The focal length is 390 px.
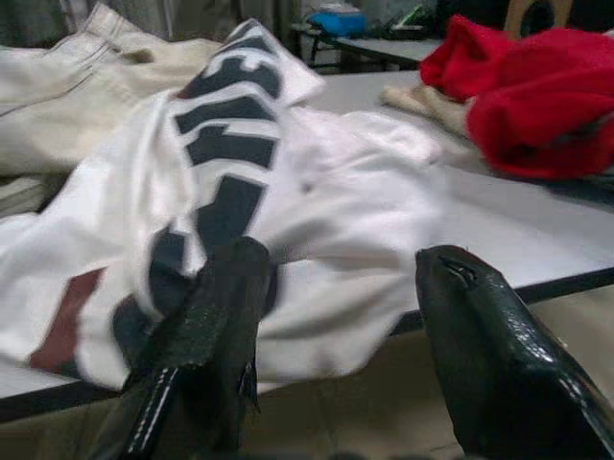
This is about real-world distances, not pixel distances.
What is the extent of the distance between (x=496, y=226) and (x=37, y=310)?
0.293 metres

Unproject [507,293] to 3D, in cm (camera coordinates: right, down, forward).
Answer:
(3.6, 1.1, 7.0)

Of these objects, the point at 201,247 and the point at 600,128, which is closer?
the point at 201,247

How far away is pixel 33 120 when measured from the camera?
0.272 metres

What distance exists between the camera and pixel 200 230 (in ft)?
0.645

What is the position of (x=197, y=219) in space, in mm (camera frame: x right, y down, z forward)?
(-58, -6, 203)

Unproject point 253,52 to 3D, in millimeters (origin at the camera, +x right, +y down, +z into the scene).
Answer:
(-44, -144, 310)

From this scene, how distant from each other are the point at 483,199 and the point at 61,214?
302 mm

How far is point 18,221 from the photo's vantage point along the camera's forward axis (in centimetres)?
22.2

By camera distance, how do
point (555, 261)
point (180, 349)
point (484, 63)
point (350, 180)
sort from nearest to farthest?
1. point (180, 349)
2. point (350, 180)
3. point (555, 261)
4. point (484, 63)

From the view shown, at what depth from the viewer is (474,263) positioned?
81mm

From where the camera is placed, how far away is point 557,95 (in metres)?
0.308

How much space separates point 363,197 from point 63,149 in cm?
23.3

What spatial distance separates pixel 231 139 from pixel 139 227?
7.7cm

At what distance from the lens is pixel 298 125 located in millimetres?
336

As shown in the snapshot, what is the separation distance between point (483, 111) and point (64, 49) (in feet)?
1.401

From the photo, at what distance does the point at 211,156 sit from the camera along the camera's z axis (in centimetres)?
23.6

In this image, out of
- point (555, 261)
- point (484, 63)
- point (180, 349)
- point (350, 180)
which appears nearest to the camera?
point (180, 349)

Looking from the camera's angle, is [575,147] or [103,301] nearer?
[103,301]

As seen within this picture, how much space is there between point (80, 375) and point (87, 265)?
0.062m

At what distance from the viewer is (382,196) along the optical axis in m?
0.157

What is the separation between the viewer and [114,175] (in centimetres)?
24.6

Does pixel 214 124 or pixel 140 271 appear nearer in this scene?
pixel 140 271
